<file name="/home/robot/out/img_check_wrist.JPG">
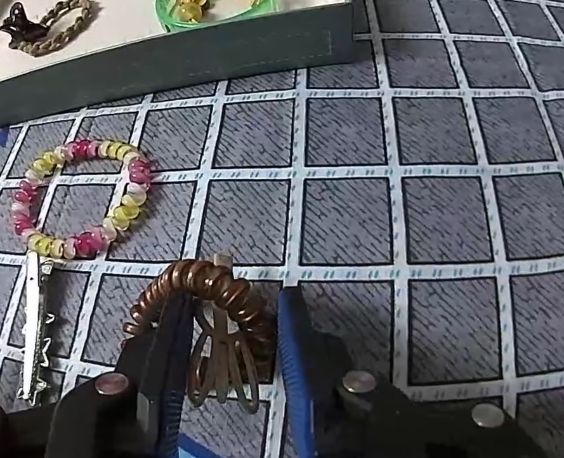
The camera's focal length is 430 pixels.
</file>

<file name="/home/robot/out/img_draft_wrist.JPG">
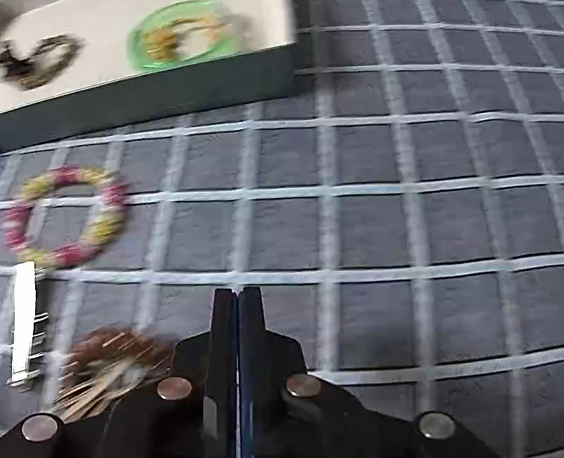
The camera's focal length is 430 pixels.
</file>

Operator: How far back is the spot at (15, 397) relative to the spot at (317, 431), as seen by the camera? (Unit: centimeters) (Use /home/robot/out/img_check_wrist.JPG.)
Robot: The additional distance from the camera to the spot at (15, 397), beyond the spot at (317, 431), is 7.2 centimetres.
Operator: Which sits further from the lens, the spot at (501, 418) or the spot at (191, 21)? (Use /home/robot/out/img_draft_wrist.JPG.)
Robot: Between the spot at (191, 21) and the spot at (501, 418), the more distant from the lens is the spot at (191, 21).
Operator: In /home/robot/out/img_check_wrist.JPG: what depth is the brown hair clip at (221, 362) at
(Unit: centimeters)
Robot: From the lens, the brown hair clip at (221, 362) is about 13.1 centimetres away.
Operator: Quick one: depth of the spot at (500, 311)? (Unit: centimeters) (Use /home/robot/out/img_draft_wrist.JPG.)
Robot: The spot at (500, 311) appears at a camera distance of 16.3 centimetres.
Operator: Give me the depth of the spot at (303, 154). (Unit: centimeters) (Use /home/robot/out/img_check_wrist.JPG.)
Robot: The spot at (303, 154) appears at a camera distance of 17.8 centimetres.
